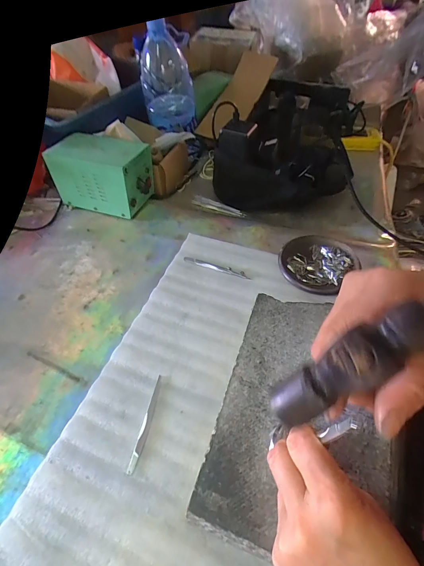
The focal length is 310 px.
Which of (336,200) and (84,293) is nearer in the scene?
(84,293)

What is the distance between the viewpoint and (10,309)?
0.458 meters

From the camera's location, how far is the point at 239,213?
0.577 metres

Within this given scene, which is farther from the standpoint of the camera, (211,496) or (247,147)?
(247,147)

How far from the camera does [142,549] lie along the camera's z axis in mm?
276

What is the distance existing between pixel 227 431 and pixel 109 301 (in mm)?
263

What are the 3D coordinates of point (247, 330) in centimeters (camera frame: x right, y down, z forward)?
(4.0, 5.3, 34.7)

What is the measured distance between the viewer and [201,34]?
2.898 ft

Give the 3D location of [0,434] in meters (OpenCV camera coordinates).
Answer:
(-0.234, 0.168, 0.344)

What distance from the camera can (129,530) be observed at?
284 mm

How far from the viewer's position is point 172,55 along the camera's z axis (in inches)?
23.16

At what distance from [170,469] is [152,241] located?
344mm

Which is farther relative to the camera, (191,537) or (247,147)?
(247,147)

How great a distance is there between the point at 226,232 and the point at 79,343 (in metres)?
0.282

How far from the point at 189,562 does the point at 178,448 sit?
0.090 meters

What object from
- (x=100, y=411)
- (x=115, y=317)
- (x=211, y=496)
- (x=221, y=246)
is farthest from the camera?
(x=221, y=246)

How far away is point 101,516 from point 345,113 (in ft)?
2.799

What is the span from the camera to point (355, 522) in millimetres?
166

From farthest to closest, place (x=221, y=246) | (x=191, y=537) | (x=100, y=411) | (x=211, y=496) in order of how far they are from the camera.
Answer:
(x=221, y=246), (x=100, y=411), (x=191, y=537), (x=211, y=496)

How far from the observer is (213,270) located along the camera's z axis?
1.566 ft

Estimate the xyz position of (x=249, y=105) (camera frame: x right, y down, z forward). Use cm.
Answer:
(12.5, -58.1, 101.7)

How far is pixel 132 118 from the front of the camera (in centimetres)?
65.4

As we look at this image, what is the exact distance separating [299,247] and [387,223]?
19.4 cm
